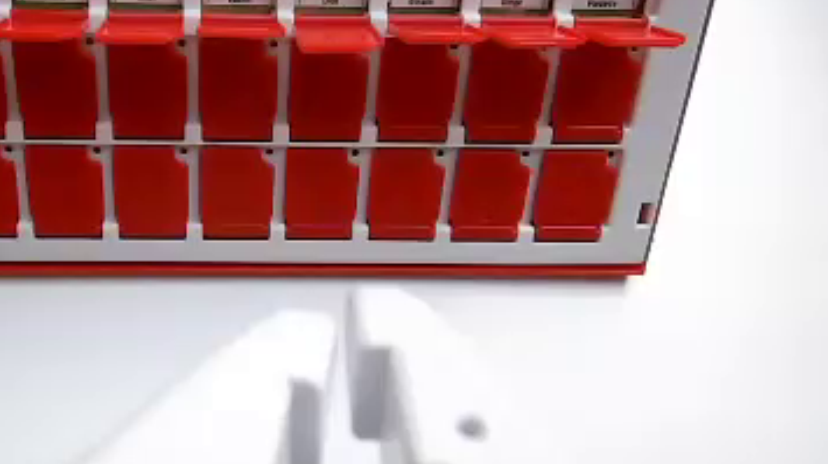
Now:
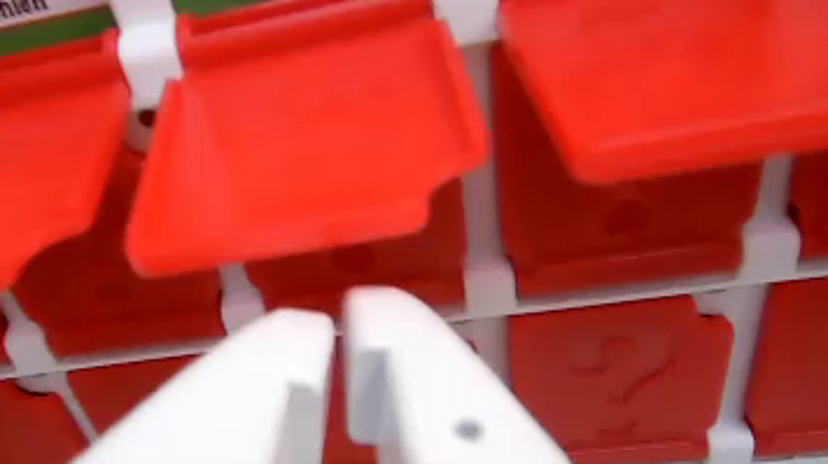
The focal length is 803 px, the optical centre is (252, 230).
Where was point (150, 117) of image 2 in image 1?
[90, 39]
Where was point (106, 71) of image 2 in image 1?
[81, 17]
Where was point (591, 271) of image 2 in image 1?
[227, 131]
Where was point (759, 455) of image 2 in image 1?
[288, 238]
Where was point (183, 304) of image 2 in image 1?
[81, 119]
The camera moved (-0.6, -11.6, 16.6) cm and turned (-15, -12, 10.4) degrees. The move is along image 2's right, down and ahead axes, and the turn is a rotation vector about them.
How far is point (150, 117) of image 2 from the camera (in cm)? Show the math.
In image 1: (90, 39)
Lens distortion: small
Corrected for the turn = (90, 39) rotated by (15, 12, -10.4) degrees = (199, -174)
Disparity in y = -174 − 117 = -291 px
Pixels from centre = -174 − 230 = -404 px
Depth = (focal length × move down − pixels from centre × move ahead) / disparity = (803 × (-11.6) − (-404) × 16.6) / (-291) = (-9314.8 − (-6706.4)) / (-291) = -2608.4 / (-291) = 9.0 cm
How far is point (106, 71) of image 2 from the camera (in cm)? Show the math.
In image 1: (81, 17)
Lens distortion: small
Corrected for the turn = (81, 17) rotated by (15, 12, -10.4) degrees = (185, -197)
Disparity in y = -197 − 71 = -268 px
Pixels from centre = -197 − 230 = -427 px
Depth = (focal length × move down − pixels from centre × move ahead) / disparity = (803 × (-11.6) − (-427) × 16.6) / (-268) = (-9314.8 − (-7088.2)) / (-268) = -2226.6 / (-268) = 8.3 cm
